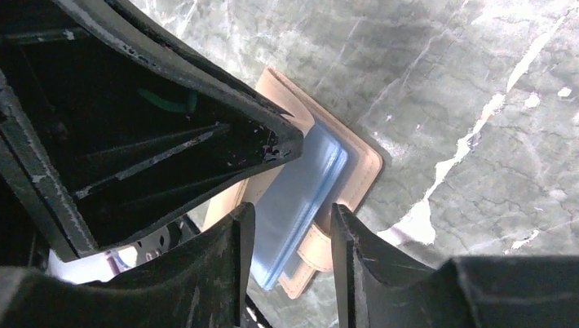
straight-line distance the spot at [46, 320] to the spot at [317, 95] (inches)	6
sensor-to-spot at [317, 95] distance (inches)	7
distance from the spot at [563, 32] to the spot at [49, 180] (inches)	6
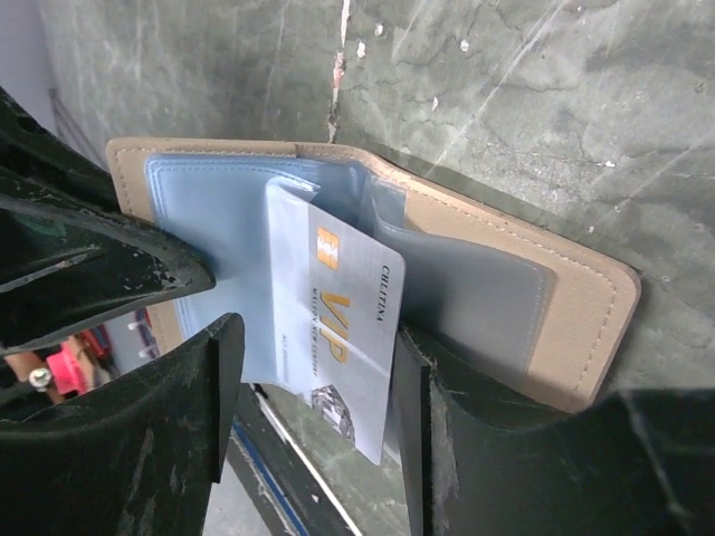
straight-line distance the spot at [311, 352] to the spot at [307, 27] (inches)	4
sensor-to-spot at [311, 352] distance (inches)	7
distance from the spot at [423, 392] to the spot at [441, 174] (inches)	2
